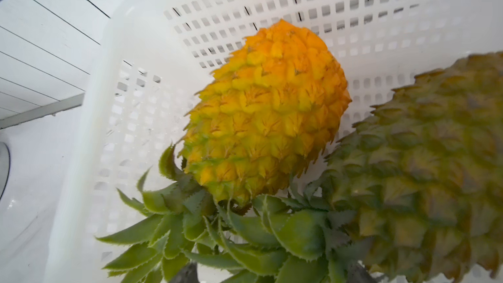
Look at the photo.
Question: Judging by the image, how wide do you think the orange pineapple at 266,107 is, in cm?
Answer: 12.5 cm

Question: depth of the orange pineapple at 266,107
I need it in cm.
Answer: 14.2 cm

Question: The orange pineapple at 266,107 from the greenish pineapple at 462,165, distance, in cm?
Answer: 10.2 cm

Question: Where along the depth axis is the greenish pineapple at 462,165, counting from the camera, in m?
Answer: 0.090 m

